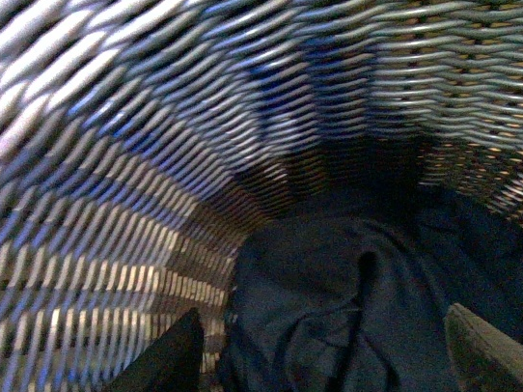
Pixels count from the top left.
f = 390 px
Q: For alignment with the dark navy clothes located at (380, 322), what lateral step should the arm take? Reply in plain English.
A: Maybe 5.2 centimetres to the right.
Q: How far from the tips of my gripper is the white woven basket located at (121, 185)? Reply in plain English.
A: I estimate 14.4 centimetres.
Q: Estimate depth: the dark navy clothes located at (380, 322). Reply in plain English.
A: Maybe 23.8 centimetres.
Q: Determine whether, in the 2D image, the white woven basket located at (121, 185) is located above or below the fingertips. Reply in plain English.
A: The white woven basket located at (121, 185) appears above the fingertips in the 2D image.
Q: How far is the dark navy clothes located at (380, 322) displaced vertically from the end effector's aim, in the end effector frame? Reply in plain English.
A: Around 10.0 centimetres down, I think.
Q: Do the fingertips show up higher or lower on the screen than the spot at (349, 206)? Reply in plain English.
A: The fingertips are lower in the picture.
